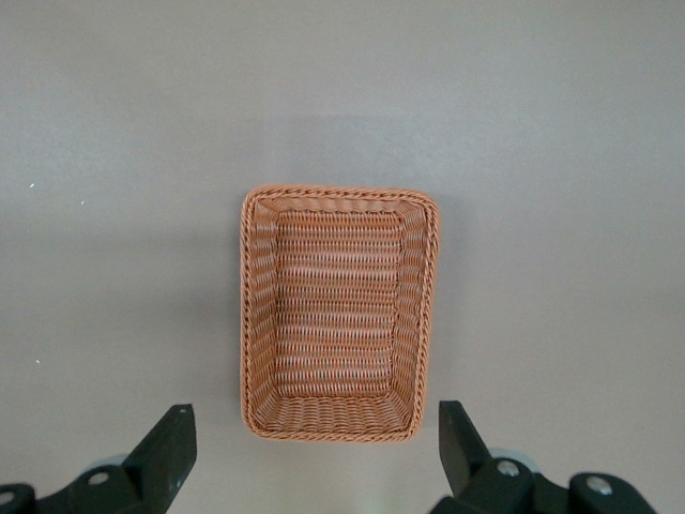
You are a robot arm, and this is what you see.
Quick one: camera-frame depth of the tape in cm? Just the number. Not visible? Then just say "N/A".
N/A
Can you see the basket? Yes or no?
yes
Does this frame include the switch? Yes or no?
no
